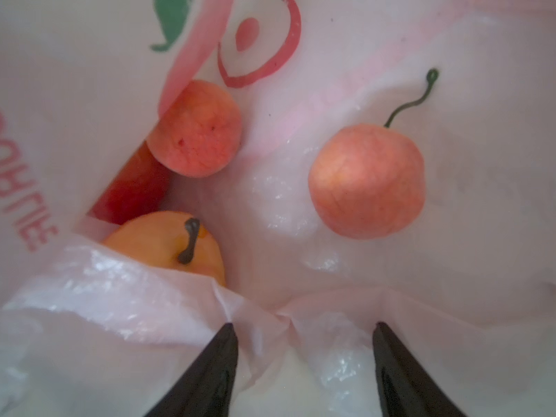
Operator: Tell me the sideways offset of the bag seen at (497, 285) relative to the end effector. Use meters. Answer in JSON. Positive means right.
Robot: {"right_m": 0.077}
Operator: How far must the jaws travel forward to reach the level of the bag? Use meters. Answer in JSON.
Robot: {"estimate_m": 0.006}
